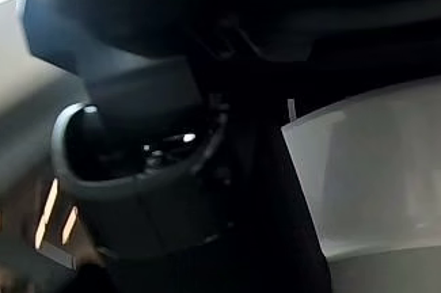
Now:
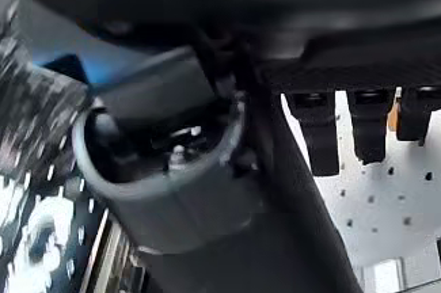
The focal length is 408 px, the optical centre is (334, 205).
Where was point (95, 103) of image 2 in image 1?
on the gripper
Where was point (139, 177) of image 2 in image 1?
on the gripper
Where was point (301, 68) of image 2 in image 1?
on the gripper
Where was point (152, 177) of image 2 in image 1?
moved
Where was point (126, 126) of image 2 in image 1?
on the gripper
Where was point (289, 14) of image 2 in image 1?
on the gripper
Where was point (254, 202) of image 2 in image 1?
on the gripper
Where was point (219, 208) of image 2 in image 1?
on the gripper
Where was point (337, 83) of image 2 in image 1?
on the gripper
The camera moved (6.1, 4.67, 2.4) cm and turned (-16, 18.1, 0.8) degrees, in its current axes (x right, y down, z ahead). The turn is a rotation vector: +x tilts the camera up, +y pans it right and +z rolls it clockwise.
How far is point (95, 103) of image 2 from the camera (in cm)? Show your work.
In image 1: it moves with the camera, so can't triangulate
Depth by eye ≈ 5.8 cm
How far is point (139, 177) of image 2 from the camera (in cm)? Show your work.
In image 1: it moves with the camera, so can't triangulate
Depth by eye ≈ 5.8 cm
